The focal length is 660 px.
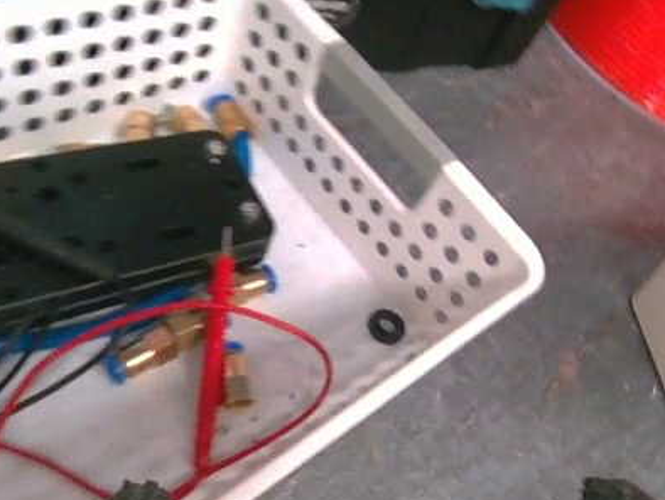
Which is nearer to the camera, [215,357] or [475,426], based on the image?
[215,357]

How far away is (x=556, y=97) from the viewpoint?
49.5cm

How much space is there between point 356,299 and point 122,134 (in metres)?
0.147

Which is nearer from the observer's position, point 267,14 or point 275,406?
point 275,406

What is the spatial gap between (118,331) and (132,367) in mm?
16

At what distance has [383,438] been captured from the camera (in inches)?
11.51

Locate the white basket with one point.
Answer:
(387, 190)

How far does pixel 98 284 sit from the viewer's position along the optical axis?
10.78 inches

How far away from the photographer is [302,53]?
323 mm

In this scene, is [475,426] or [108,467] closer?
[108,467]

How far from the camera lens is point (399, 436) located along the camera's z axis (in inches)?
11.60

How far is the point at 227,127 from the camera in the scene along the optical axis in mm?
365

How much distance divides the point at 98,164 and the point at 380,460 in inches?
7.22

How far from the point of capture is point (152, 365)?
0.283m

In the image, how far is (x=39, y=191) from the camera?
29.4 cm

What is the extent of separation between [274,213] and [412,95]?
0.505ft

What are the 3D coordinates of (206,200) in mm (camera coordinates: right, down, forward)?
(-57, -22, 312)

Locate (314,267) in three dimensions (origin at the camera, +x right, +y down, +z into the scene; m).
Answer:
(-0.009, 0.010, 0.338)
